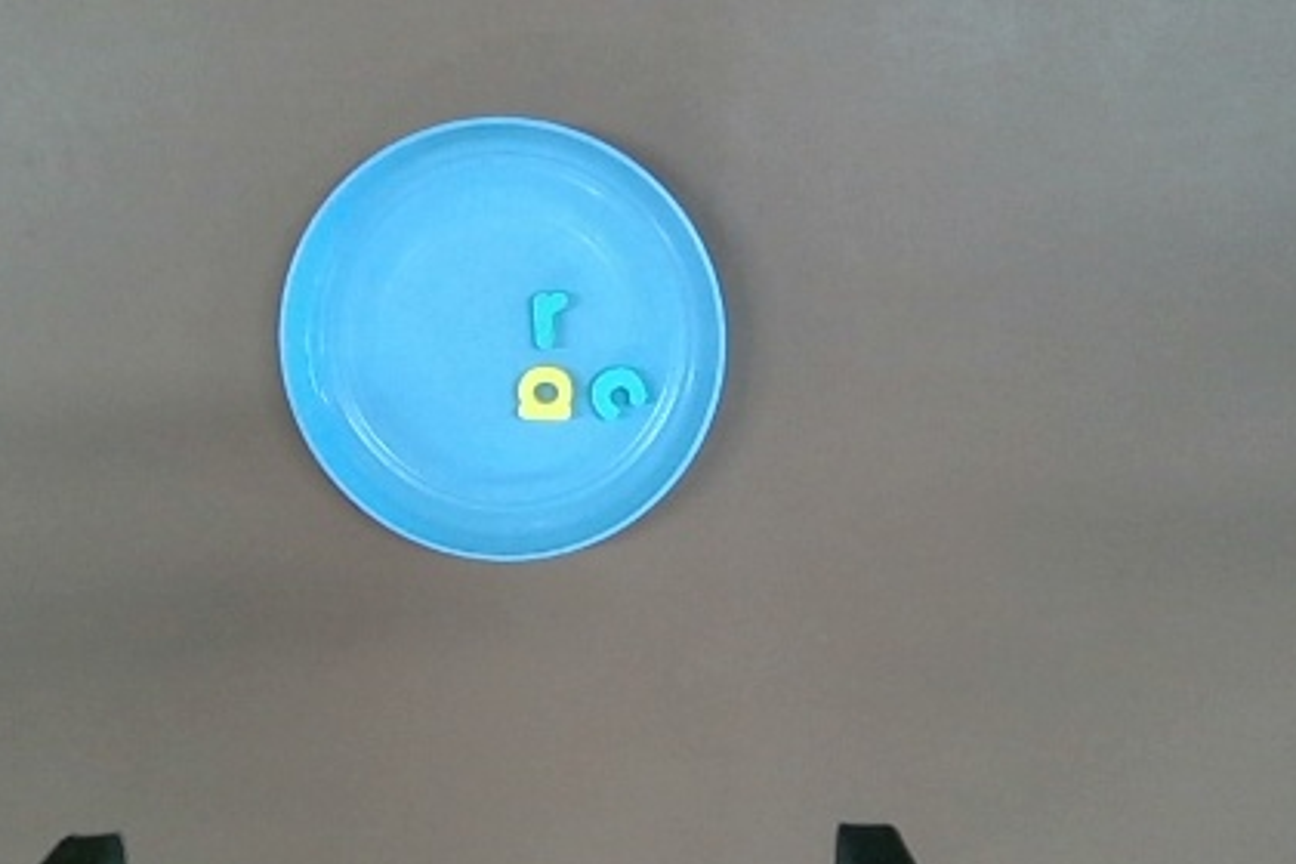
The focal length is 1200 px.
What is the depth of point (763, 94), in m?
0.528
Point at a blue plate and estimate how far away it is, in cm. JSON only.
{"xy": [504, 322], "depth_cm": 54.4}
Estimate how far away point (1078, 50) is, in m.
0.522
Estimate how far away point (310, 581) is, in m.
0.575
